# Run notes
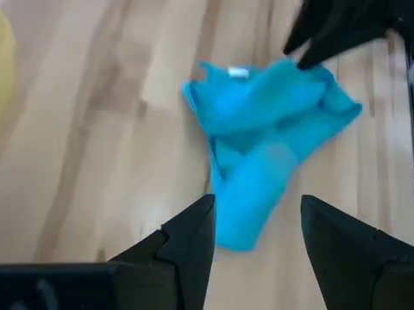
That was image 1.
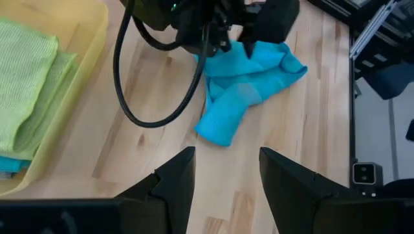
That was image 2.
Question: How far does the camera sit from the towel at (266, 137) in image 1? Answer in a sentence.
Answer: The distance from the camera to the towel at (266, 137) in image 1 is 309 mm.

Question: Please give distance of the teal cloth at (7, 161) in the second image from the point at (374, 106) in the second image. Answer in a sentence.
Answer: The distance of the teal cloth at (7, 161) in the second image from the point at (374, 106) in the second image is about 2467 mm.

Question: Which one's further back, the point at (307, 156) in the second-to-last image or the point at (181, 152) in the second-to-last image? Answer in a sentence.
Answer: Looking at the point at (307, 156) in the second-to-last image and the point at (181, 152) in the second-to-last image, the one further back is the point at (307, 156) in the second-to-last image.

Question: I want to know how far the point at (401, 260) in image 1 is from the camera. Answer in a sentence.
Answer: Looking through the camera, the point at (401, 260) in image 1 is about 54 mm away.

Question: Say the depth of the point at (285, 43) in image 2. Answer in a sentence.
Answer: The point at (285, 43) in image 2 sits 487 mm from the camera.

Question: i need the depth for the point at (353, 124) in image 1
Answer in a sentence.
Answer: Along the camera's viewing axis, the point at (353, 124) in image 1 is 405 mm out.

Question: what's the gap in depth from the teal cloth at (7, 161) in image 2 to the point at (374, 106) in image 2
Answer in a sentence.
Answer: The front-to-back separation from the teal cloth at (7, 161) in image 2 back to the point at (374, 106) in image 2 is 1713 mm.

